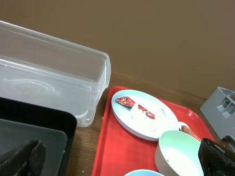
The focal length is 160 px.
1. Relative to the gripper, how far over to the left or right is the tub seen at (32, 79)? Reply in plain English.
Measured sideways from the fingers, the position of the tub seen at (32, 79) is 151 mm to the left.
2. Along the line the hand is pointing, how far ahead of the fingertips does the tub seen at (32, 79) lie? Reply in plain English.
In the pointing direction, the distance still to close between the jaws and the tub seen at (32, 79) is 181 mm.
